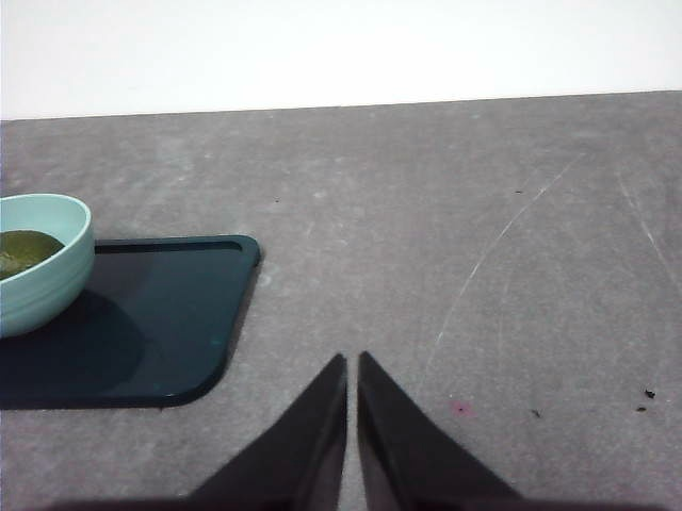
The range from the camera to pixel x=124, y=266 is 368 mm.
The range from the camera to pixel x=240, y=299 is 324 mm.
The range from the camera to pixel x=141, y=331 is 304 mm.
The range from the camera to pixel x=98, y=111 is 696 mm.
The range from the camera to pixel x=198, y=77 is 667 mm.
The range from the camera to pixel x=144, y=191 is 484 mm.
